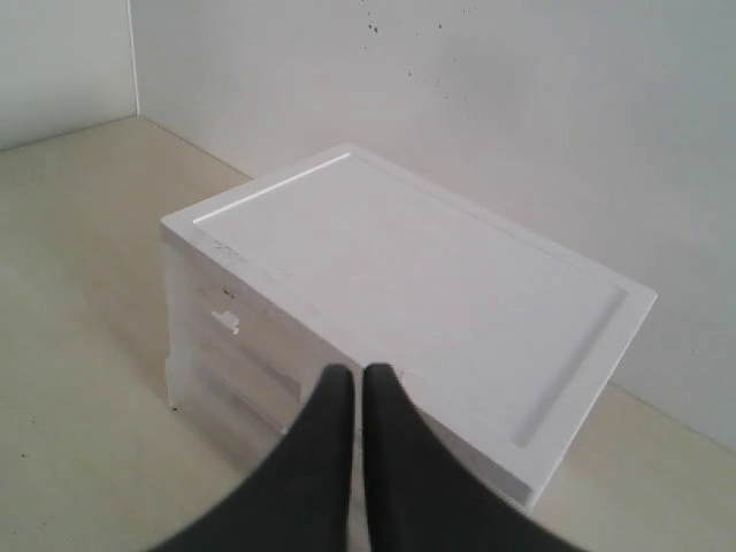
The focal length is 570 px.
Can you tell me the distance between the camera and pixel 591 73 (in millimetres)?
581

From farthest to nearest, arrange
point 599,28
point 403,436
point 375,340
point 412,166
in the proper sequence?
1. point 412,166
2. point 599,28
3. point 375,340
4. point 403,436

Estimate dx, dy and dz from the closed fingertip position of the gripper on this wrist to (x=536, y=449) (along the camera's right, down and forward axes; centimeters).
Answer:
(10.3, 8.9, 22.5)

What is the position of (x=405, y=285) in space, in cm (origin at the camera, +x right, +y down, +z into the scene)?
(3.2, 2.9, 45.8)

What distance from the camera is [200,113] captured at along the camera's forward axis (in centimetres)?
100.5

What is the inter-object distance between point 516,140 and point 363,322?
0.353 meters

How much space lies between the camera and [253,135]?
94.2cm

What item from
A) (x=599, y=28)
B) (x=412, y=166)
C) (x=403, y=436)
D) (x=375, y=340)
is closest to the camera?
(x=403, y=436)

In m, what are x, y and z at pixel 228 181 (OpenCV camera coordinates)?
(-0.243, -0.120, 0.998)

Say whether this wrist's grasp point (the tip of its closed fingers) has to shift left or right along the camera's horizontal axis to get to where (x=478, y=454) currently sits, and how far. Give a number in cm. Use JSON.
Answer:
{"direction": "right", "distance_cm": 6.8}

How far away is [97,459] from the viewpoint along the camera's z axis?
0.548 m

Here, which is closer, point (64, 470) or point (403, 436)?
point (403, 436)

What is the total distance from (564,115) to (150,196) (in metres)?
0.643

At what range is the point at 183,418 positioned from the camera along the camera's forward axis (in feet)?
1.959

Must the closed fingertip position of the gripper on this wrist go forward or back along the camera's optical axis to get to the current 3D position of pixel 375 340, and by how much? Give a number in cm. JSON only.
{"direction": "forward", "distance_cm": 28.2}

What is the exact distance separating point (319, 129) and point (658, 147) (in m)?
0.461

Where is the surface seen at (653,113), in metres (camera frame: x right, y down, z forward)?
(0.282, -0.134, 0.562)

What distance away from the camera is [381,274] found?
464 mm

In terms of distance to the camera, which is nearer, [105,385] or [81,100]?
[105,385]

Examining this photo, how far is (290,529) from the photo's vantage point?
62mm

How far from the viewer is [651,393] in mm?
698

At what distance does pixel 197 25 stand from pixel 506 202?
1.874 ft

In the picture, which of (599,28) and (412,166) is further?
(412,166)

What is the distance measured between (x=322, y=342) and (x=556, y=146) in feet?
1.267

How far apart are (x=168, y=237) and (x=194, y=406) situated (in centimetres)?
20.0

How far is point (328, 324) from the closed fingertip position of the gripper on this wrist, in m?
0.289

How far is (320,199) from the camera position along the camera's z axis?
1.783ft
